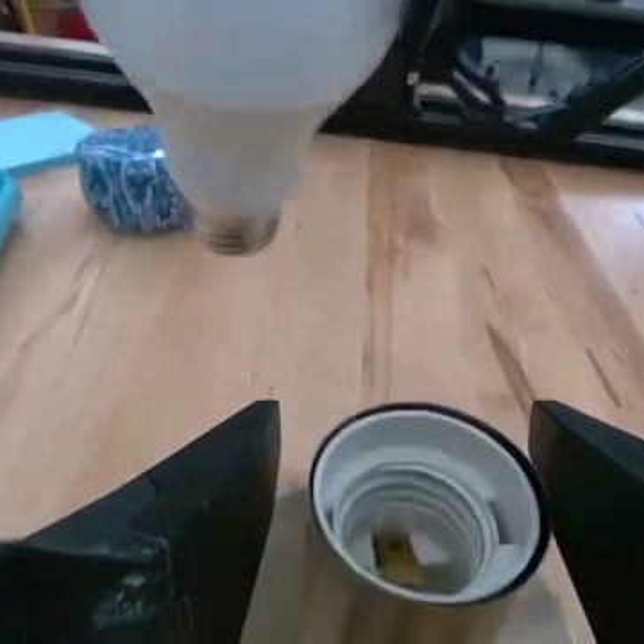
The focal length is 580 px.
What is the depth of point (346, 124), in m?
0.453
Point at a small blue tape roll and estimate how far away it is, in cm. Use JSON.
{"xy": [135, 199], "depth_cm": 27.4}
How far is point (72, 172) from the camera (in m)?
0.349
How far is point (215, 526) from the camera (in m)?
0.068
